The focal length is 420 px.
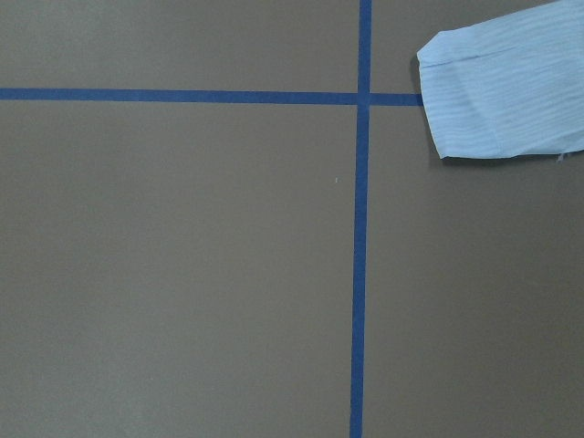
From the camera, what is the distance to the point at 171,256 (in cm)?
34.9

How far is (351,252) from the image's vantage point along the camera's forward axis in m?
0.34

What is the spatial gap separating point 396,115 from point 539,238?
0.15 metres

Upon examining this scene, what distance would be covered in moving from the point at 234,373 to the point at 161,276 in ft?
0.32

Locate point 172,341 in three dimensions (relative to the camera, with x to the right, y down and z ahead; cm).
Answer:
(-9.8, 9.9, 34.8)

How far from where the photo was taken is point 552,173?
1.114 ft

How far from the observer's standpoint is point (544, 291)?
13.32 inches

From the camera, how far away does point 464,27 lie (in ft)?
1.12

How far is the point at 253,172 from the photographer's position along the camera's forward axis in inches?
13.67

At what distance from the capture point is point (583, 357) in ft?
1.10

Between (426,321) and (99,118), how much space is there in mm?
316

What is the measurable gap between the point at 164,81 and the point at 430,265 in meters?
0.26

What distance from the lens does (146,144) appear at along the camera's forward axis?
0.35 m

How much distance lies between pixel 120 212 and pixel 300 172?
0.498ft

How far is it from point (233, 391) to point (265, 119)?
0.22 metres

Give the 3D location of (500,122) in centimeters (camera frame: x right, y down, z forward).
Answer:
(16.6, -7.9, 33.7)

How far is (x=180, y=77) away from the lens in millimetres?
350

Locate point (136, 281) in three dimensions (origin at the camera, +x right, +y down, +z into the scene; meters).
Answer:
(-0.128, 0.049, 0.350)
